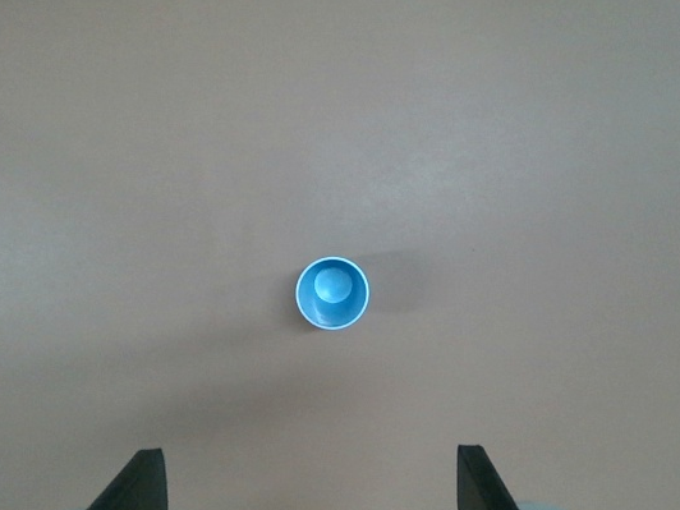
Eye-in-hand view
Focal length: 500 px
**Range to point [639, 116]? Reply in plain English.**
The distance from the camera to point [639, 116] is 61.5 centimeters.

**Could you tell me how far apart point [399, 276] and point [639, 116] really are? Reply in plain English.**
As the crow flies, point [399, 276] to point [639, 116] is 35.9 centimeters.

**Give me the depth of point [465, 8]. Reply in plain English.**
Point [465, 8] sits 61.2 centimeters from the camera.

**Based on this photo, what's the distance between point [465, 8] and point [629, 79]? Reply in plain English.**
The actual distance between point [465, 8] and point [629, 79] is close to 22.1 centimeters.

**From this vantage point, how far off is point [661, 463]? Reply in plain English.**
Point [661, 463] is at a depth of 63.5 centimeters.

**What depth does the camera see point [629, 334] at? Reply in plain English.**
Point [629, 334] has a depth from the camera of 62.9 centimeters.

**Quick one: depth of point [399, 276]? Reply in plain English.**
The camera is separated from point [399, 276] by 63.1 centimeters.

